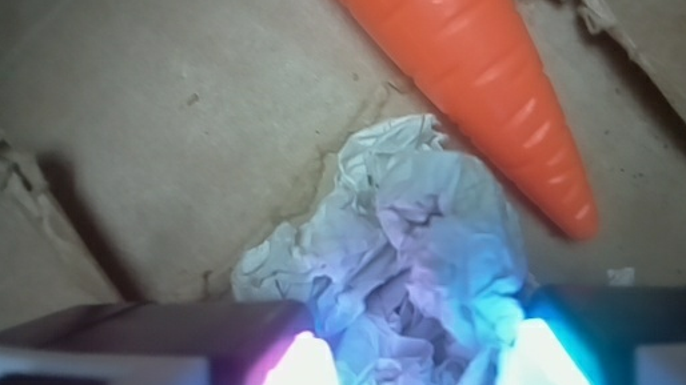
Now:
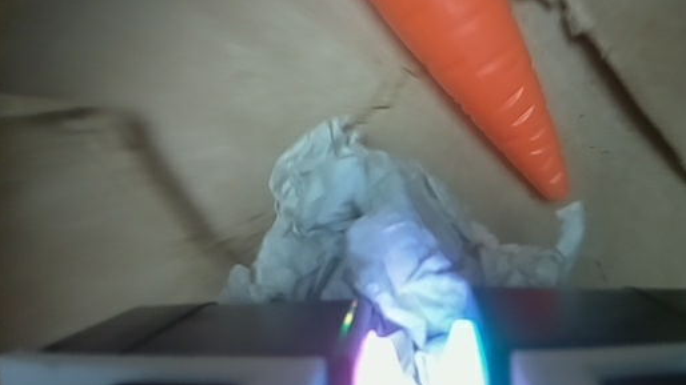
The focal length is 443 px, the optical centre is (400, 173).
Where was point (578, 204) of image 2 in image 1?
[611, 241]
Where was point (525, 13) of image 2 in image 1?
[531, 12]
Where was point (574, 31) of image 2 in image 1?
[593, 29]
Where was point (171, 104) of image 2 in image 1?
[105, 137]
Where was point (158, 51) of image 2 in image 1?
[91, 74]
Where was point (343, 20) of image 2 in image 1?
[312, 29]
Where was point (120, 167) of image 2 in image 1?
[40, 215]
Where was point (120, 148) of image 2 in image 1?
[39, 192]
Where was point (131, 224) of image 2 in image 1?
[53, 286]
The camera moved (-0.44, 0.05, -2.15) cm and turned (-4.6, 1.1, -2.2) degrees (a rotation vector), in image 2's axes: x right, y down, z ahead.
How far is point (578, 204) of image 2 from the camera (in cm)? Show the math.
Same point in image 1: (611, 241)
Lens distortion: small
Without the rotation = (611, 241) rotated by (4.6, -1.1, 2.2) degrees = (597, 212)
Shift in x = 597 − 578 = 19 px
Pixels from centre = 597 − 400 = 197 px
Depth = (focal length × move right − pixels from centre × move ahead) ÷ shift = (443 × (-0.44) − 197 × (-2.15)) ÷ 19 = (-194.92 − (-423.55)) ÷ 19 = 228.63 ÷ 19 = 12.0 cm
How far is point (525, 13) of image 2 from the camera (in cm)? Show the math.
Same point in image 1: (531, 12)
Lens distortion: small
Without the rotation = (531, 12) rotated by (4.6, -1.1, 2.2) degrees = (533, -23)
Shift in y = -23 − 13 = -36 px
Pixels from centre = -23 − 173 = -196 px
Depth = (focal length × move down − pixels from centre × move ahead) ÷ shift = (443 × 0.05 − (-196) × (-2.15)) ÷ (-36) = (22.15 − 421.4) ÷ (-36) = -399.25 ÷ (-36) = 11.1 cm
